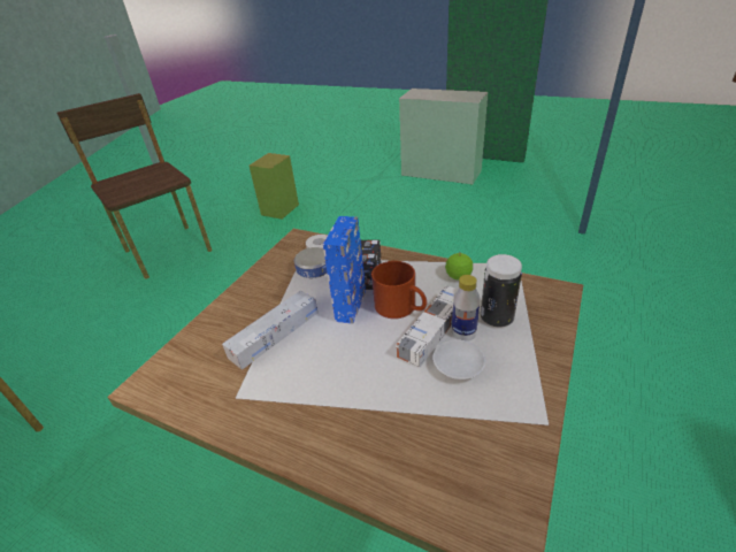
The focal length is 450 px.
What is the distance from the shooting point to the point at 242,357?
2.618 feet

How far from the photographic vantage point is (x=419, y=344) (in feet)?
2.554

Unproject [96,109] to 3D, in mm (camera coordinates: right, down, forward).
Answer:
(-1432, -875, 2343)

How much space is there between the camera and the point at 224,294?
99.3 centimetres

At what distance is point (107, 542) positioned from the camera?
1.379 metres

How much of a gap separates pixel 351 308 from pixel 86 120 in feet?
7.367

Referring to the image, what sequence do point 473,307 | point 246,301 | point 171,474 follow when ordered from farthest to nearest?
1. point 171,474
2. point 246,301
3. point 473,307

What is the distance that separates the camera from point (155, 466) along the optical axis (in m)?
1.573

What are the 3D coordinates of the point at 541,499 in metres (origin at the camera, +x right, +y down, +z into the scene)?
(0.229, 0.296, 0.589)

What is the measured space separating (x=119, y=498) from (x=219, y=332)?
1.017 meters

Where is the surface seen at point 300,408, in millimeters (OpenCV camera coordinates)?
(-111, 219, 733)

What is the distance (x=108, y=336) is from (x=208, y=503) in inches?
43.28

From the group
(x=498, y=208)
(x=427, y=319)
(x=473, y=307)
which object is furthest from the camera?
(x=498, y=208)

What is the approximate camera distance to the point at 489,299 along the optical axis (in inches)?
32.10

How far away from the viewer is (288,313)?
34.06 inches

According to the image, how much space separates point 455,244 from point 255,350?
6.247 feet

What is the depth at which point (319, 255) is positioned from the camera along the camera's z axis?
102.6cm

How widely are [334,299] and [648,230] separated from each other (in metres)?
2.368

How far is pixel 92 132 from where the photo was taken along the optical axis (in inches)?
93.59

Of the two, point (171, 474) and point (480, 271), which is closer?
point (480, 271)

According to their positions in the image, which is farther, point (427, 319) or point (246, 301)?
point (246, 301)

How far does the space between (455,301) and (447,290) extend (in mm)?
107

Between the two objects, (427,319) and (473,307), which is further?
(427,319)
